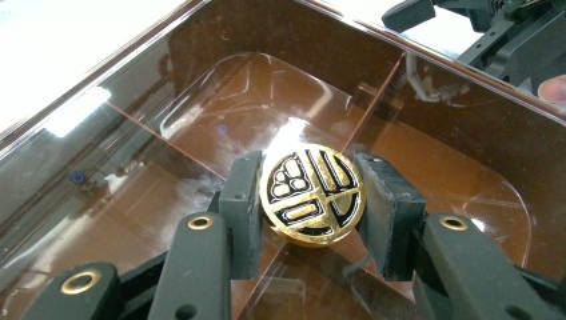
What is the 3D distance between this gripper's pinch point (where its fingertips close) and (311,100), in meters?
0.117

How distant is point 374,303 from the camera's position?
0.154m

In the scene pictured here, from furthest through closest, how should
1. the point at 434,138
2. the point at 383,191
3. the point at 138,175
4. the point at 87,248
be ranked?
the point at 434,138
the point at 138,175
the point at 87,248
the point at 383,191

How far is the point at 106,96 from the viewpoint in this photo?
16.0 centimetres

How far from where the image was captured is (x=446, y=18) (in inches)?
10.67

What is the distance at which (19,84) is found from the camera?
21.4cm

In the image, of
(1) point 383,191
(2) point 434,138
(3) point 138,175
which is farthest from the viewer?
(2) point 434,138

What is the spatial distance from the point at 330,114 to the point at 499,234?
131 mm

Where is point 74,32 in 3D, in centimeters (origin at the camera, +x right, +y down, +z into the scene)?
(-17.6, -10.8, 24.2)

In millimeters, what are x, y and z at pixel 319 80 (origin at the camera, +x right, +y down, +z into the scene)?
(29, -62, 227)

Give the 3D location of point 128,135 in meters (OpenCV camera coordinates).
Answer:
(-0.096, -0.016, 0.179)

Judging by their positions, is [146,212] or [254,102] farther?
[254,102]

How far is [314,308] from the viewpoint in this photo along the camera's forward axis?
15.3 cm

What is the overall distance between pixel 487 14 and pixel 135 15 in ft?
0.934

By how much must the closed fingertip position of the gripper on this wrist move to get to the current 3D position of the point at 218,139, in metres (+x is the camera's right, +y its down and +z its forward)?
(-0.054, -0.022, 0.085)

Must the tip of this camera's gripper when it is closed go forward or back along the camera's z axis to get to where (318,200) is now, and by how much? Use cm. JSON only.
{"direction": "back", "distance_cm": 3.1}

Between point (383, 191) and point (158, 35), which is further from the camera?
point (158, 35)

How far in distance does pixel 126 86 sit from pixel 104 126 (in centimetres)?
2.6

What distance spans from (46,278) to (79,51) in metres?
0.176

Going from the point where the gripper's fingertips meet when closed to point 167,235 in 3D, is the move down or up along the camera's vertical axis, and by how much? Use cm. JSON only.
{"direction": "down", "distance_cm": 3.6}

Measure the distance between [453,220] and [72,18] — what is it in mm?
319

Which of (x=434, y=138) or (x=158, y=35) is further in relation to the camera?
(x=434, y=138)

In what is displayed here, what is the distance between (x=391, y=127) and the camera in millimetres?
208

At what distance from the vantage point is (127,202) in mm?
174

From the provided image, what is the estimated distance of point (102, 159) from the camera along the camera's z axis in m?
0.173

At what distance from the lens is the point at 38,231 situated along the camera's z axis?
0.157 meters

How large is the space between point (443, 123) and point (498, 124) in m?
0.030
